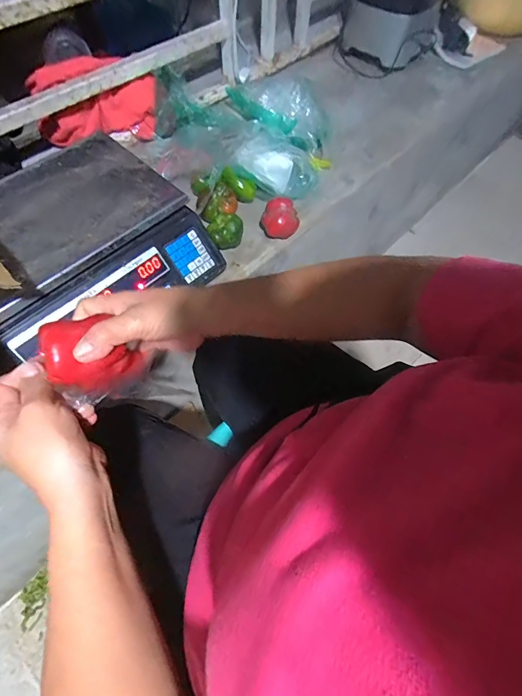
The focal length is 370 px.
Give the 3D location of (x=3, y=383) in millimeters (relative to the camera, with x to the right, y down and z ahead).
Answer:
(-205, 29, 295)

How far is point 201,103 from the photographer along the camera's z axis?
0.817m

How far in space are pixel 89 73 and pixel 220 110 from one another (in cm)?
28.2

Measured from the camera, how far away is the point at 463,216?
154.0 cm

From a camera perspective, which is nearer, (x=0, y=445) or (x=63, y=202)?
(x=0, y=445)

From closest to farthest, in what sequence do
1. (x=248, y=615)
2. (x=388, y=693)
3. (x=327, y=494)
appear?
(x=388, y=693) → (x=248, y=615) → (x=327, y=494)

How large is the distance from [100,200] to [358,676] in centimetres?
60.1

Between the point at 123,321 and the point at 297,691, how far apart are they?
9.58 inches

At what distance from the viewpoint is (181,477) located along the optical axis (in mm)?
417

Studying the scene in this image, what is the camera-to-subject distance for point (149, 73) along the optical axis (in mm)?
706

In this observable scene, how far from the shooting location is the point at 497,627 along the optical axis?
0.435ft

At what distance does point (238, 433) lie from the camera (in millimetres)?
500

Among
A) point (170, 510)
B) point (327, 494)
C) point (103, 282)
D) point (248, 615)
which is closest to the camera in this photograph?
point (248, 615)

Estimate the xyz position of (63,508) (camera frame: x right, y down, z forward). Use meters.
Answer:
(-0.138, 0.111, 0.258)

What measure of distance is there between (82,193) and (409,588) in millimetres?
612

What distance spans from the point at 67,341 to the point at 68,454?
0.085 metres

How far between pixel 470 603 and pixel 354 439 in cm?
9.7

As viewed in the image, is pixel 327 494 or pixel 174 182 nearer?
pixel 327 494

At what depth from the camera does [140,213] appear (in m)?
0.541

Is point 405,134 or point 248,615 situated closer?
point 248,615

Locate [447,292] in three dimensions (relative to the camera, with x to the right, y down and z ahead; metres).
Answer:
(0.153, -0.045, 0.304)

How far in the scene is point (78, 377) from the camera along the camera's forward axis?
29.7cm

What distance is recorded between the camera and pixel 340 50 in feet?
3.078
